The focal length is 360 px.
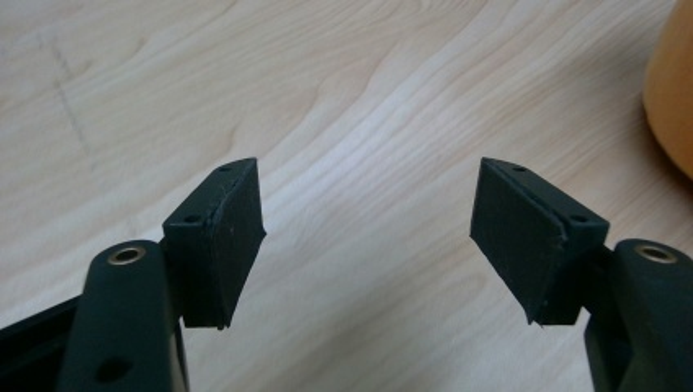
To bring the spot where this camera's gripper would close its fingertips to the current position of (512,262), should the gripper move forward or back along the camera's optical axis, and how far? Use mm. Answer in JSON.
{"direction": "back", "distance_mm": 39}

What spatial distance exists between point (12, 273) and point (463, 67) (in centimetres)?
24.3

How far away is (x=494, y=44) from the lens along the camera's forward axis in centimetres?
21.4

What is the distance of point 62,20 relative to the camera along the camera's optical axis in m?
0.23

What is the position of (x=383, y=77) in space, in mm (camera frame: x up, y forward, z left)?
(68, 202, -21)

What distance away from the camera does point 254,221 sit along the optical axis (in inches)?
3.49

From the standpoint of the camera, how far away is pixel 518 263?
66 millimetres

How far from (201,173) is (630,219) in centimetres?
20.2

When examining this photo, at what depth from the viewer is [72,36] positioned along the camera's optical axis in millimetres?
220

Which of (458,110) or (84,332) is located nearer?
(84,332)

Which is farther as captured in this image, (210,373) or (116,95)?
(116,95)

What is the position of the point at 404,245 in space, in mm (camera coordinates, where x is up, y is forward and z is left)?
(-22, 156, -25)

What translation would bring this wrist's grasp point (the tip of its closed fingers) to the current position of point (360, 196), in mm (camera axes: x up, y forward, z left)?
(-5, 59, -2)

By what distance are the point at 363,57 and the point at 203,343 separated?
17.0cm

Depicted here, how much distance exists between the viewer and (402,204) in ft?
0.54

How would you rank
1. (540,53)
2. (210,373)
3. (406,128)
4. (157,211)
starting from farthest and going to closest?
(540,53) > (406,128) > (157,211) > (210,373)

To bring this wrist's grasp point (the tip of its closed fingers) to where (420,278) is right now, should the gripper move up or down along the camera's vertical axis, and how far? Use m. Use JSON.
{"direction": "down", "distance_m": 0.039}

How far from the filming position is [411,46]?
0.700ft

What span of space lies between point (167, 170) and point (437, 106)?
0.14 meters

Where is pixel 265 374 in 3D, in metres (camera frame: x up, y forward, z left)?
(-0.067, 0.133, 0.031)

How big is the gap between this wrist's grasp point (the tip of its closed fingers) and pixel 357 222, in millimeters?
56

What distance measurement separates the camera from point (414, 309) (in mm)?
143

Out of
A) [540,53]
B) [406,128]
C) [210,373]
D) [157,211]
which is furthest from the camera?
[540,53]

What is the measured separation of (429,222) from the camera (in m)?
0.16

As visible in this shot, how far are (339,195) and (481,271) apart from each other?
7.1 cm

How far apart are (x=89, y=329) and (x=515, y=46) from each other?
0.791 feet

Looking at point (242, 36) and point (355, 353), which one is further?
point (242, 36)
